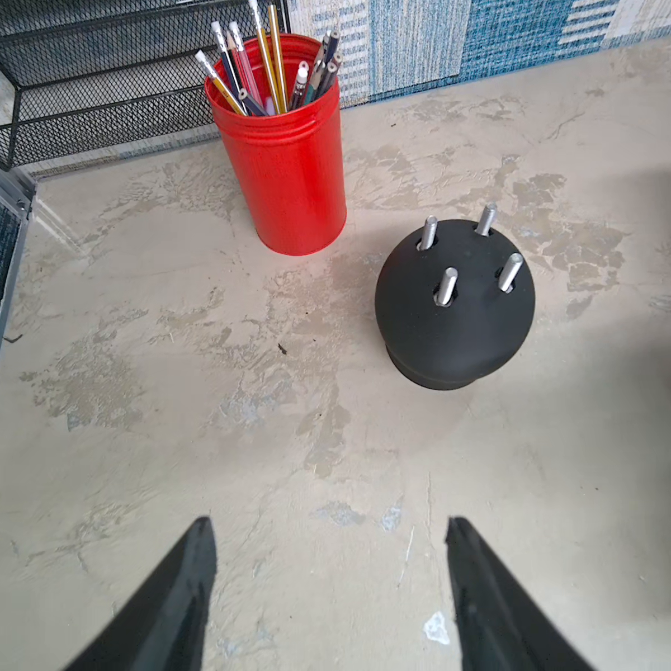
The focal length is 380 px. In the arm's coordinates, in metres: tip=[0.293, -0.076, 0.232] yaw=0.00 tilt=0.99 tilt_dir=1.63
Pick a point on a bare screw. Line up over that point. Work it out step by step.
Bare screw: at (443, 297)
Going straight down, the gripper lands at: (361, 548)
Gap right in the image ≈ 0.059 m
Gap up in the image ≈ 0.127 m
Image right, in the arm's axes = (cos(yaw), sin(yaw)) = (cos(0.00), sin(0.00)) = (1.000, 0.000)
Image up, in the arm's axes = (-sin(yaw), cos(yaw)) = (0.000, 1.000)
Move = gap right * image right + gap up * image up = 0.059 * (1.000, 0.000) + 0.127 * (0.000, 1.000) = (0.059, 0.127) m
New position = tip + move = (0.293, -0.076) + (0.059, 0.127) = (0.352, 0.051) m
Distance to move = sqrt(0.059^2 + 0.127^2) = 0.140 m
Already lined up (within 0.02 m)? 0.140 >= 0.02, so no
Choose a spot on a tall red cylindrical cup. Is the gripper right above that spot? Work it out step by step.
Tall red cylindrical cup: at (282, 150)
Going straight down, the gripper lands at: (361, 548)
Gap right in the image ≈ -0.048 m
Gap up in the image ≈ 0.255 m
Image right, in the arm's axes = (cos(yaw), sin(yaw)) = (cos(0.00), sin(0.00)) = (1.000, 0.000)
Image up, in the arm's axes = (-sin(yaw), cos(yaw)) = (0.000, 1.000)
Move = gap right * image right + gap up * image up = -0.048 * (1.000, 0.000) + 0.255 * (0.000, 1.000) = (-0.048, 0.255) m
New position = tip + move = (0.293, -0.076) + (-0.048, 0.255) = (0.245, 0.179) m
Distance to move = sqrt((-0.048)^2 + 0.255^2) = 0.259 m
Lined up (within 0.02 m)? 0.259 >= 0.02, so no
